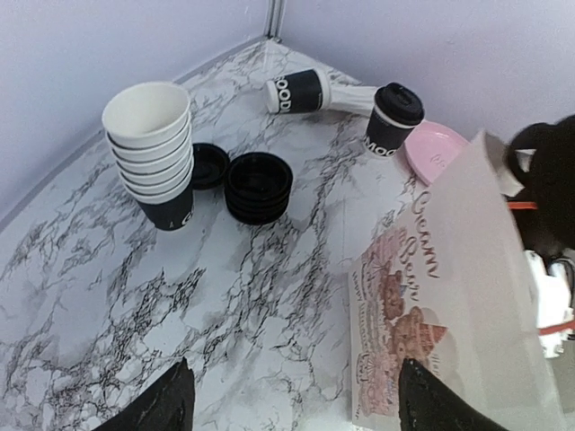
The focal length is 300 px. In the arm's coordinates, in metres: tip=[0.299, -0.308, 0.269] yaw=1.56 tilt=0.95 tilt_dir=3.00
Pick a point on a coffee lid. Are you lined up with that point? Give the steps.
Coffee lid: pixel (398, 102)
Going straight down, the gripper lands at: (255, 377)
Offset right in the picture ≈ 0.194 m
Offset up in the picture ≈ 0.374 m
Picture right, in the arm's axes = (cos(yaw), sin(yaw)) = (cos(1.56), sin(1.56)) = (0.011, 1.000)
Picture up, in the arm's axes = (-sin(yaw), cos(yaw)) = (-1.000, 0.011)
Move = offset right × picture right + offset up × picture up = 0.194 × (0.011, 1.000) + 0.374 × (-1.000, 0.011) = (-0.372, 0.198) m
New position = tip + move = (0.299, -0.308) + (-0.372, 0.198) = (-0.073, -0.110) m
Distance to move = √((-0.372)² + 0.198²) = 0.421 m
Lined up (within 0.02 m)? 0.421 ≥ 0.02, so no
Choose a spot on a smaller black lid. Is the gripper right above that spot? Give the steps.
Smaller black lid: pixel (210, 159)
Going straight down, the gripper lands at: (255, 377)
Offset right in the picture ≈ -0.087 m
Offset up in the picture ≈ 0.318 m
Picture right, in the arm's axes = (cos(yaw), sin(yaw)) = (cos(1.56), sin(1.56)) = (0.011, 1.000)
Picture up, in the arm's axes = (-sin(yaw), cos(yaw)) = (-1.000, 0.011)
Move = offset right × picture right + offset up × picture up = -0.087 × (0.011, 1.000) + 0.318 × (-1.000, 0.011) = (-0.319, -0.084) m
New position = tip + move = (0.299, -0.308) + (-0.319, -0.084) = (-0.020, -0.392) m
Distance to move = √((-0.319)² + (-0.084)²) = 0.330 m
Lined up (within 0.02 m)? 0.330 ≥ 0.02, so no
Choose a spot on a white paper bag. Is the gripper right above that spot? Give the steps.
White paper bag: pixel (442, 286)
Going straight down, the gripper lands at: (255, 377)
Offset right in the picture ≈ 0.117 m
Offset up in the picture ≈ 0.055 m
Picture right, in the arm's axes = (cos(yaw), sin(yaw)) = (cos(1.56), sin(1.56)) = (0.011, 1.000)
Picture up, in the arm's axes = (-sin(yaw), cos(yaw)) = (-1.000, 0.011)
Move = offset right × picture right + offset up × picture up = 0.117 × (0.011, 1.000) + 0.055 × (-1.000, 0.011) = (-0.054, 0.118) m
New position = tip + move = (0.299, -0.308) + (-0.054, 0.118) = (0.245, -0.190) m
Distance to move = √((-0.054)² + 0.118²) = 0.130 m
Lined up (within 0.02 m)? 0.130 ≥ 0.02, so no
